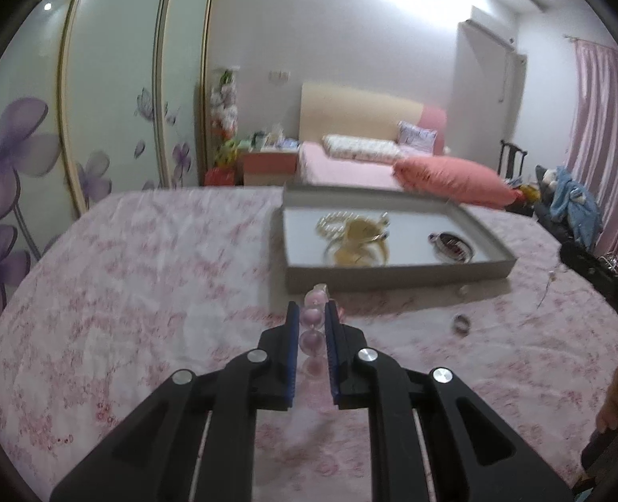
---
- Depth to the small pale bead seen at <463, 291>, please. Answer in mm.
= 244
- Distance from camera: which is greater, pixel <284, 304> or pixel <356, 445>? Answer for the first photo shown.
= pixel <284, 304>
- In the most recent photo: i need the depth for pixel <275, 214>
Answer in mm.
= 366
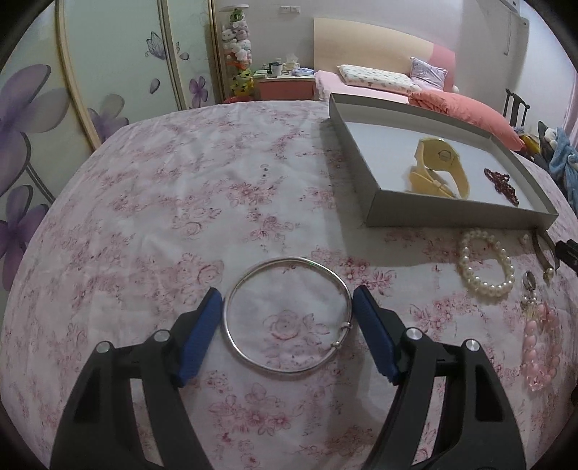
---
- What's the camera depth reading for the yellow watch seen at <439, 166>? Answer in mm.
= 181
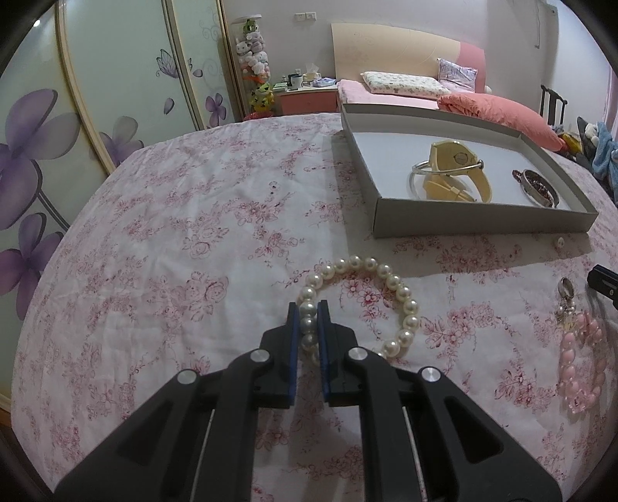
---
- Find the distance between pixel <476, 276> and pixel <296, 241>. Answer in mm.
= 129
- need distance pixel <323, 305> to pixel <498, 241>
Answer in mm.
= 152
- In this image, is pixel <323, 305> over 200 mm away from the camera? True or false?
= false
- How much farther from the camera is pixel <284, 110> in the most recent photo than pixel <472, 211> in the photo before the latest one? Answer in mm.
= 1489
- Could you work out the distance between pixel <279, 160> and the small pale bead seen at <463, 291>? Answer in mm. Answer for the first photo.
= 1819
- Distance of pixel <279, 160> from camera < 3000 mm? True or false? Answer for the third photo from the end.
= true
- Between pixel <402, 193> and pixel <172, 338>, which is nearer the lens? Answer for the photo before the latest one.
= pixel <172, 338>
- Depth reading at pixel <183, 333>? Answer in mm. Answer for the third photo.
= 125
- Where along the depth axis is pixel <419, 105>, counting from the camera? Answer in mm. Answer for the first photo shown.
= 1873
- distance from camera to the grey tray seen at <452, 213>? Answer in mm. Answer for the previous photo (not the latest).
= 134
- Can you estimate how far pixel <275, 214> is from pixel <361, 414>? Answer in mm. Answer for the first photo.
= 294
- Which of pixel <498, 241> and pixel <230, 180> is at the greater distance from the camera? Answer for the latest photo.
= pixel <230, 180>
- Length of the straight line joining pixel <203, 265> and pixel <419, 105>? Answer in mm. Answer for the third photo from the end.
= 2450
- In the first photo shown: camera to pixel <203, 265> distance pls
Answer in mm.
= 257
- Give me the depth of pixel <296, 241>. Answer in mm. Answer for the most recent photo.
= 164
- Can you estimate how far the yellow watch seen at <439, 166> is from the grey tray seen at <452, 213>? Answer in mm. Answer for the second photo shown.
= 78
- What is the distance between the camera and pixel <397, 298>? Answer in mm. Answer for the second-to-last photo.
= 119
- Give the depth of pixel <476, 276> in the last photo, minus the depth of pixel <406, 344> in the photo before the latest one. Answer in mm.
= 67
